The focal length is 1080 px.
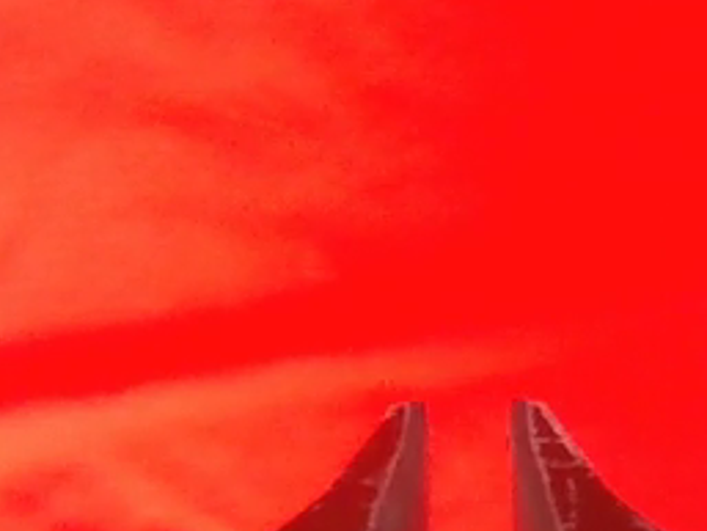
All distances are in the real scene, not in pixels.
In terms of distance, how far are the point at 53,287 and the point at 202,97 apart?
2.50 inches

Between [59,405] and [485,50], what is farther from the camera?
[59,405]

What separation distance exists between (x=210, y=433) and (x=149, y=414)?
0.016 m

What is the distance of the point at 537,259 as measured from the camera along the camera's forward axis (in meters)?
0.224

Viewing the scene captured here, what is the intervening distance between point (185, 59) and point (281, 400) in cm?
8.0

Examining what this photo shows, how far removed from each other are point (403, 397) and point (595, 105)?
8.0 cm

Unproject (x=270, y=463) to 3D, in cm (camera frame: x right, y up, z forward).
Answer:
(-1.9, -4.8, 26.3)

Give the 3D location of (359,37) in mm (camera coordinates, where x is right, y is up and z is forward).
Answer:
(2, 47, 223)

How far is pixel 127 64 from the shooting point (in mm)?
242

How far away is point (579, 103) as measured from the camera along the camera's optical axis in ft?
0.692

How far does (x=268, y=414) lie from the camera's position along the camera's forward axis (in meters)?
0.258

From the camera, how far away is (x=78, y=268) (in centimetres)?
26.3

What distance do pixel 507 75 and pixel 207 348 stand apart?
0.318ft

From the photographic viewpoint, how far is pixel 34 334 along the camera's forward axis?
27.3 cm

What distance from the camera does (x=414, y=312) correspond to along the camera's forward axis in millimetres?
237

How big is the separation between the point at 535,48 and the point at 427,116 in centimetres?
2.7

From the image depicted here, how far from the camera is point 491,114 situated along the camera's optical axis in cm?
21.8

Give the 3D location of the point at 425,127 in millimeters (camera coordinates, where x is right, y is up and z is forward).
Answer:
(15, 28, 224)

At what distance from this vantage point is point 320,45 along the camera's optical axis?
0.226 metres
